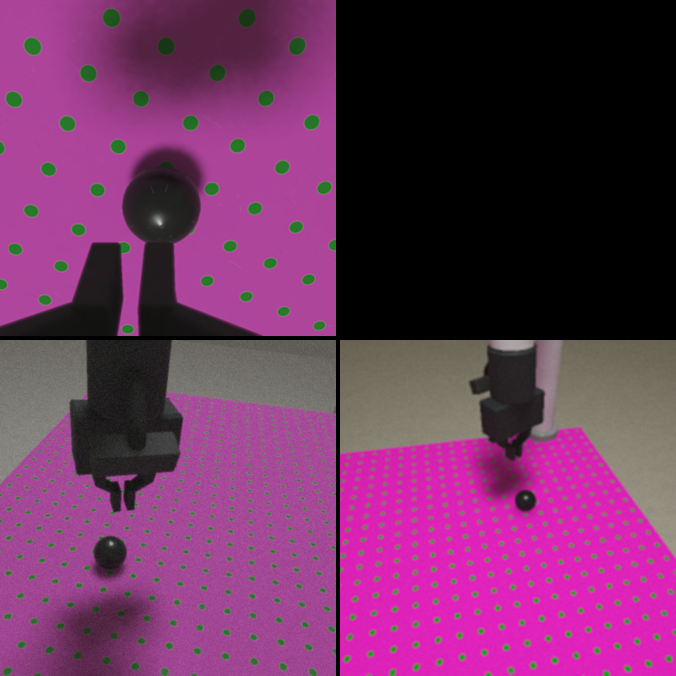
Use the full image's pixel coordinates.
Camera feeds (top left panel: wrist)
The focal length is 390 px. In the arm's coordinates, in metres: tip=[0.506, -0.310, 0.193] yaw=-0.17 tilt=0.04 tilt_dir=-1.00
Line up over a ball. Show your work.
Ball: pixel (161, 205)
Where the gripper would land: (145, 143)
Gap right in the image ≈ 0.009 m
Gap up in the image ≈ -0.018 m
Image right, in the arm's axes = (cos(yaw), sin(yaw)) = (cos(-0.17), sin(-0.17)) = (0.986, -0.169)
Image up, in the arm's axes = (-sin(yaw), cos(yaw)) = (0.169, 0.986)
Move = gap right × image right + gap up × image up = 0.009 × (0.986, -0.169) + (-0.018) × (0.169, 0.986) = (0.006, -0.019) m
Target = tip + move = (0.506, -0.310) + (0.006, -0.019) = (0.512, -0.329) m
Length of the move = √(0.006² + (-0.019)²) = 0.01992 m
Already lined up (within 0.02 m)? 0.01992 < 0.02, so yes
